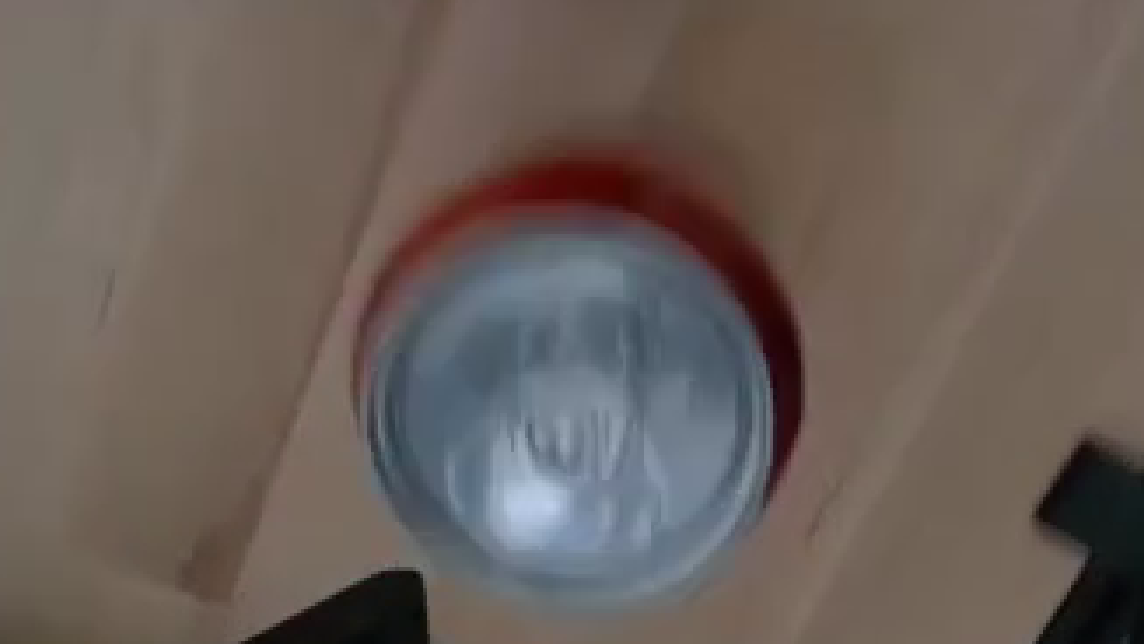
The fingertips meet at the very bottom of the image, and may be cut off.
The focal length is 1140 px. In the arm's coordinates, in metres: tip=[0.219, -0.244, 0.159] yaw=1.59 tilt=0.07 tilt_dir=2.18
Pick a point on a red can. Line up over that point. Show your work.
Red can: at (575, 425)
Spot straight below the gripper: (743, 478)
Offset right in the image ≈ -0.022 m
Offset up in the image ≈ 0.007 m
Image right, in the arm's axes = (cos(yaw), sin(yaw)) = (cos(1.59), sin(1.59)) = (-0.019, 1.000)
Image up, in the arm's axes = (-sin(yaw), cos(yaw)) = (-1.000, -0.019)
Move = offset right * image right + offset up * image up = -0.022 * (-0.019, 1.000) + 0.007 * (-1.000, -0.019) = (-0.007, -0.022) m
New position = tip + move = (0.219, -0.244) + (-0.007, -0.022) = (0.212, -0.266) m
Distance to move = sqrt((-0.007)^2 + (-0.022)^2) = 0.023 m
Lined up already (within 0.02 m)? 0.023 >= 0.02, so no
